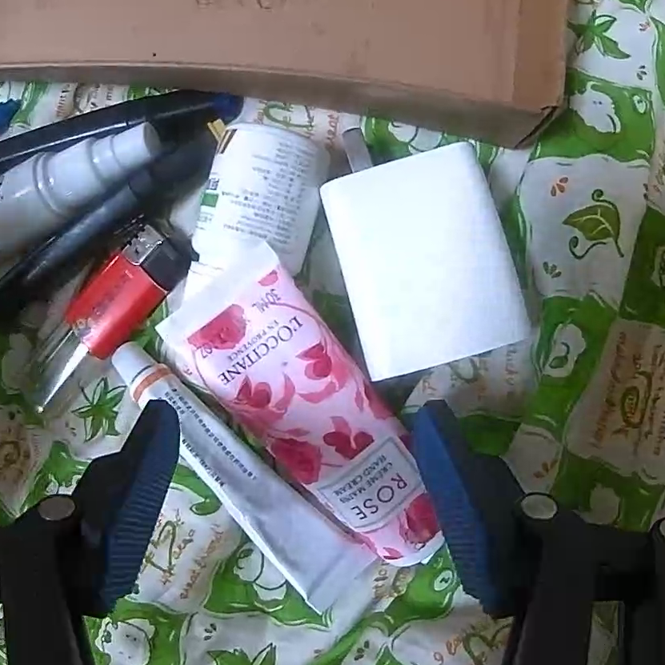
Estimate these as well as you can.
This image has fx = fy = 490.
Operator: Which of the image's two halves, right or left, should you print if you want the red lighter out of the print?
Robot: right
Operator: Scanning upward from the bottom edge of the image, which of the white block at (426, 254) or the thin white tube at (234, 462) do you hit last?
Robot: the white block
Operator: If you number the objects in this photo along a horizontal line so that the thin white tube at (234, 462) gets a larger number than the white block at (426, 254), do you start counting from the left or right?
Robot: right
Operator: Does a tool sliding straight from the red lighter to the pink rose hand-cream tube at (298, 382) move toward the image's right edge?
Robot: yes
